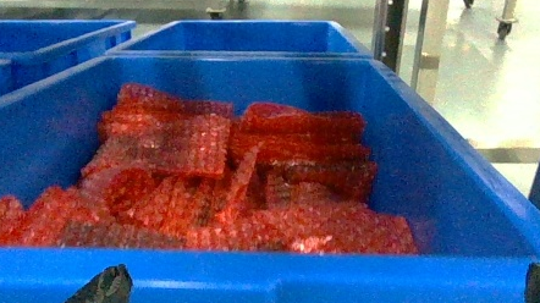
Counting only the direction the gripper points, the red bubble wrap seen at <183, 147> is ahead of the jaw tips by 36.0 centimetres.
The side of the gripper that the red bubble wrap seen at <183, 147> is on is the left.
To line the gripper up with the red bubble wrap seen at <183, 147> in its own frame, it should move 11.1 centimetres to the left and 15.0 centimetres down.
